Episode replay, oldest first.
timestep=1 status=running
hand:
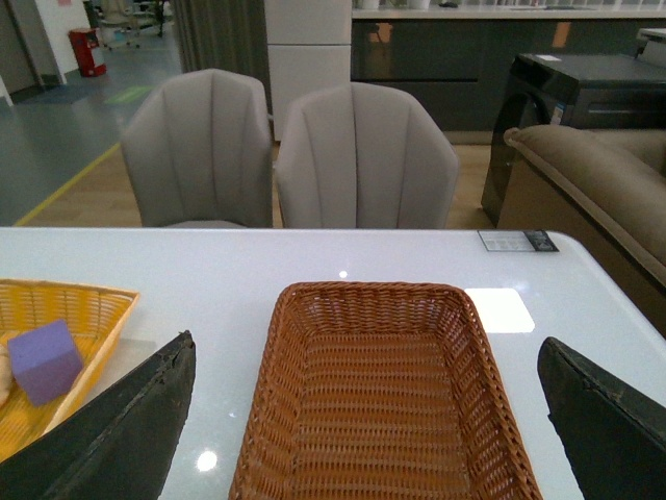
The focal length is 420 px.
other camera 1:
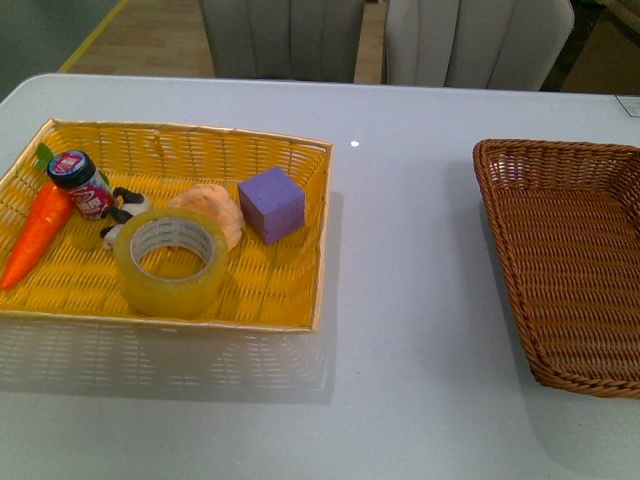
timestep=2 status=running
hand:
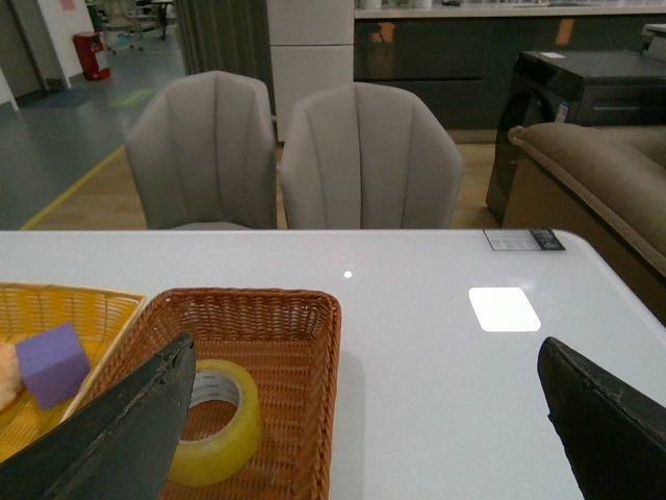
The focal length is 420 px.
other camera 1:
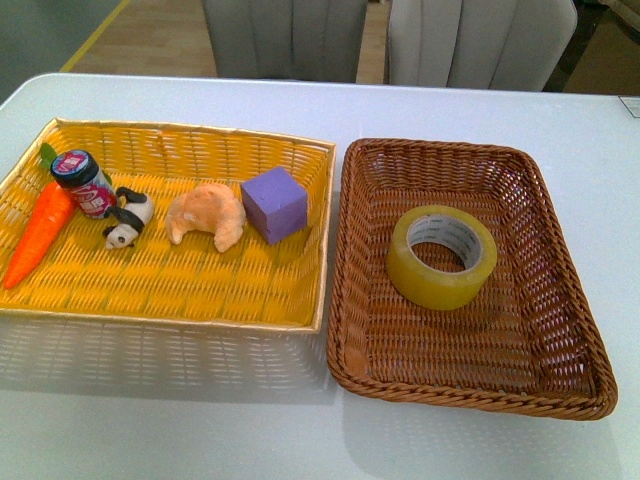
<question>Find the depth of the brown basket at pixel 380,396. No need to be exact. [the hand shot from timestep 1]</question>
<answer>477 millimeters</answer>
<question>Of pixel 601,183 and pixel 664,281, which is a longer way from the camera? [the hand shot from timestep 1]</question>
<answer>pixel 601,183</answer>
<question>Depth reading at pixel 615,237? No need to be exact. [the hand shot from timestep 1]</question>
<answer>1044 millimeters</answer>
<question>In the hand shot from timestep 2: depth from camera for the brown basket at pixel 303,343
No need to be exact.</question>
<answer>536 millimeters</answer>
